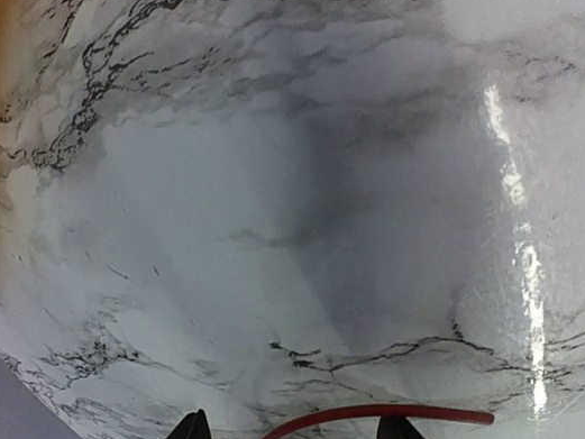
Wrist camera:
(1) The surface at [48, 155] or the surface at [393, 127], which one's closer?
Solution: surface at [393, 127]
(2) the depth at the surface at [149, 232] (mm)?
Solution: 100
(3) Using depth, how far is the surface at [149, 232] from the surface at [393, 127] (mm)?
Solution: 69
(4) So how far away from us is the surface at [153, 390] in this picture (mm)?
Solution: 150
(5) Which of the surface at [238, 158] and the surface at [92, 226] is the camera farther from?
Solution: surface at [92, 226]
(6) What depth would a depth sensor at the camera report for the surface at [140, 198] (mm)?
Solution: 94
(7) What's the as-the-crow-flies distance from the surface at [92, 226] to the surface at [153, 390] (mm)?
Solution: 87
